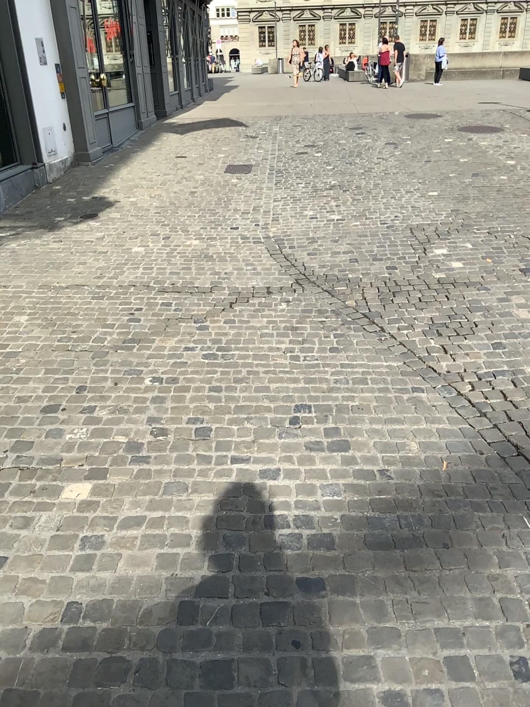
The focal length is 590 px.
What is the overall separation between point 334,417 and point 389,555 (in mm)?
883

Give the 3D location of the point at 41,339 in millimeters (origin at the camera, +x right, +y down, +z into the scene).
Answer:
(-1340, -37, 3543)

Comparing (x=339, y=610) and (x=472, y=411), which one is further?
(x=472, y=411)

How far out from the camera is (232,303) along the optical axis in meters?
4.05

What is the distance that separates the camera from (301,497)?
7.53 feet

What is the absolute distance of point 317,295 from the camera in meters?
4.18

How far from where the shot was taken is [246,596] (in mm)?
1855

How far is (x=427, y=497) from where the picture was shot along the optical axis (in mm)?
2285

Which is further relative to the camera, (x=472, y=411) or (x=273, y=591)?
(x=472, y=411)

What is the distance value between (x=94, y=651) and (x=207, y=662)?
328 mm

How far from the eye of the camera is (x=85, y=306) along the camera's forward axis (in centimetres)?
399

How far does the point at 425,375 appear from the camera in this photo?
10.3ft

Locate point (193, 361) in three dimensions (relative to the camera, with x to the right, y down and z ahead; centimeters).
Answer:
(-40, 9, 330)

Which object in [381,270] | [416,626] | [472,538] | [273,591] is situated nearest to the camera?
[416,626]

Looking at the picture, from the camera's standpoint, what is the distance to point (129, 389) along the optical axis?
3016 mm

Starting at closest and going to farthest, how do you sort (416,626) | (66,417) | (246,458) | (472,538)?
(416,626), (472,538), (246,458), (66,417)

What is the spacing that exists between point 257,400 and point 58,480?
40.0 inches

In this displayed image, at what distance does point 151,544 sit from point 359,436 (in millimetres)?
1061

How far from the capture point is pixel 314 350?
3.43 metres

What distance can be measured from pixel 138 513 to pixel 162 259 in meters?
2.98

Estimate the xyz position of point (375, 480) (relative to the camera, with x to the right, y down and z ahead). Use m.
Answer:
(0.45, 0.55, 2.38)

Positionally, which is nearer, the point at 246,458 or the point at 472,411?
the point at 246,458

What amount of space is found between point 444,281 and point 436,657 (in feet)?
9.97
